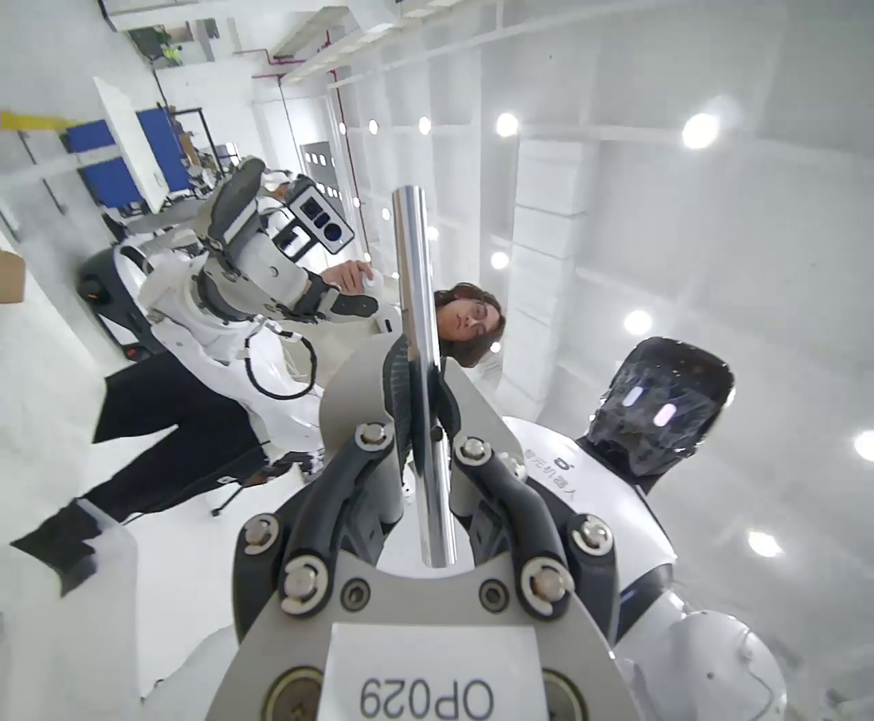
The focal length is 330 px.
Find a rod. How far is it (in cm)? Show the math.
Pixel: (416, 329)
Endpoints: (408, 185), (441, 566)
Apparent size = sqrt((441 - 408)^2 + (566 - 185)^2) = 382 px
Real size: about 14.8 cm
Distance from the camera = focal length * real size / apparent size = 330 * 14.8 / 382 = 12.8 cm
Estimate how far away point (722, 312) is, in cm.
287.9
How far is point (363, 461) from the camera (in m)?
0.083
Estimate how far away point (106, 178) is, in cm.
201.2
